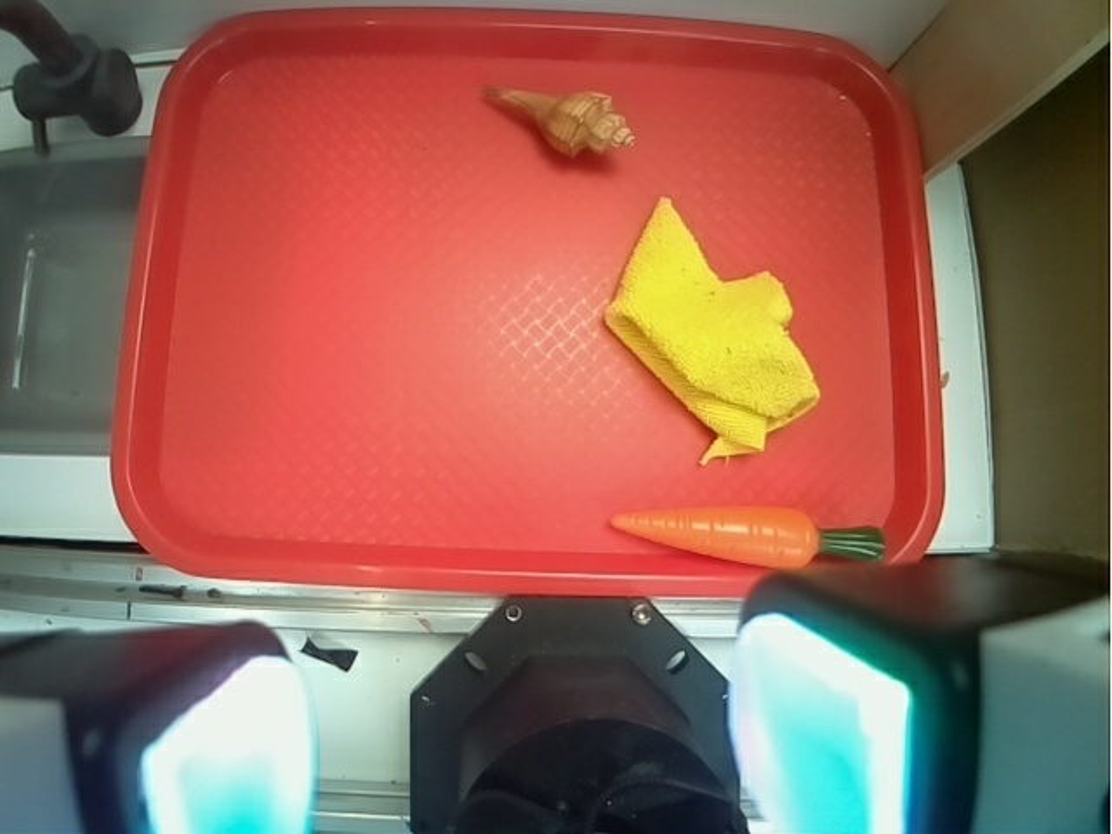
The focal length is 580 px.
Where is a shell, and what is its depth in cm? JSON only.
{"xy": [565, 119], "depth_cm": 27.3}
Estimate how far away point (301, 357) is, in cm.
28.9
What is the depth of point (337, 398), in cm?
28.7
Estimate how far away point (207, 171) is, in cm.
29.6
